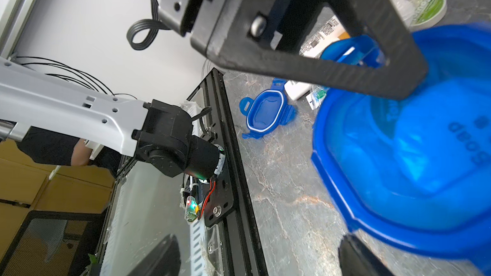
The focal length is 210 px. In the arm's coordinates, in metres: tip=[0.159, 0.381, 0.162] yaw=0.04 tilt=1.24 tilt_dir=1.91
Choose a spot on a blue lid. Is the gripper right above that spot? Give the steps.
Blue lid: pixel (479, 124)
Spot straight below the gripper: (373, 274)
Offset right in the picture ≈ 0.088 m
Offset up in the picture ≈ 0.028 m
Picture right, in the arm's axes = (cos(yaw), sin(yaw)) = (cos(0.04), sin(0.04)) = (0.999, 0.040)
Picture up, in the arm's axes = (-sin(yaw), cos(yaw)) = (-0.040, 0.999)
Move = offset right * picture right + offset up * picture up = 0.088 * (0.999, 0.040) + 0.028 * (-0.040, 0.999) = (0.087, 0.031) m
Goal = tip + move = (0.159, 0.381) + (0.087, 0.031) = (0.246, 0.412) m
Length of the move = sqrt(0.087^2 + 0.031^2) = 0.092 m
Lined up (within 0.02 m)? 0.092 >= 0.02, so no
